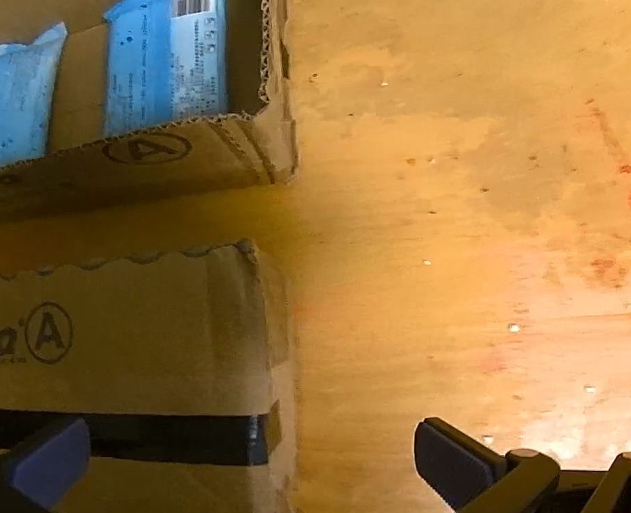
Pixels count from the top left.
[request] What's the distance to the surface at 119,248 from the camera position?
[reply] About 0.258 meters
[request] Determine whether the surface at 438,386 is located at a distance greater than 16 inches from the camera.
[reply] No
